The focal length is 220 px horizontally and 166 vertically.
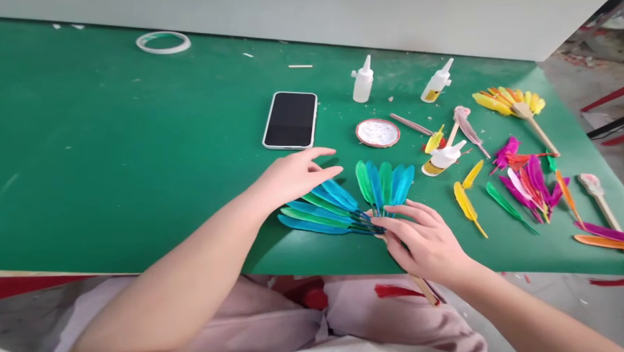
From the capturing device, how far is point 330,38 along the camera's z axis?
1.660 feet

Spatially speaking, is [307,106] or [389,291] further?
[307,106]

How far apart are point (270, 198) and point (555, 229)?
15.28 inches

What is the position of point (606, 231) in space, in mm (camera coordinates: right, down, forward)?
(417, 106, 246)

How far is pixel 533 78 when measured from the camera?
0.419m

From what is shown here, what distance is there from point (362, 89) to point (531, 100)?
35.2 cm

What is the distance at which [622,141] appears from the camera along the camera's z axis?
3.328 feet

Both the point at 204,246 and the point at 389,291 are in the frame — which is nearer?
the point at 204,246

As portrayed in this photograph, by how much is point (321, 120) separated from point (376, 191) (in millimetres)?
191

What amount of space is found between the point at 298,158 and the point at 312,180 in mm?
38

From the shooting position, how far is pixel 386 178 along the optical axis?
1.001 feet

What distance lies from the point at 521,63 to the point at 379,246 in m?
0.662

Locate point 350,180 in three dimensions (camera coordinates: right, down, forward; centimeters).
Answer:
(5.8, 0.8, 32.8)

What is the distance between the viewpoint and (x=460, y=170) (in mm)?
323

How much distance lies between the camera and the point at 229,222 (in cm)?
22.9

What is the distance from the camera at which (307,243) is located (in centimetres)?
28.5

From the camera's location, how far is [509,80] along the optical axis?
42.0 cm

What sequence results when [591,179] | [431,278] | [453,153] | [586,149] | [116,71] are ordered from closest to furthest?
1. [431,278]
2. [453,153]
3. [591,179]
4. [586,149]
5. [116,71]

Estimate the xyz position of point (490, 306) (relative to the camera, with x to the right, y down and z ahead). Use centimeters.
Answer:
(18.4, 18.1, 20.6)

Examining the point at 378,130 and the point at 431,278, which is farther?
the point at 378,130

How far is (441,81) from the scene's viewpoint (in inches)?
13.66

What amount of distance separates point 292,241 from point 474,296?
21.4cm

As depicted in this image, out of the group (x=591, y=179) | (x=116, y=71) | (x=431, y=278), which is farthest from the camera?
(x=116, y=71)
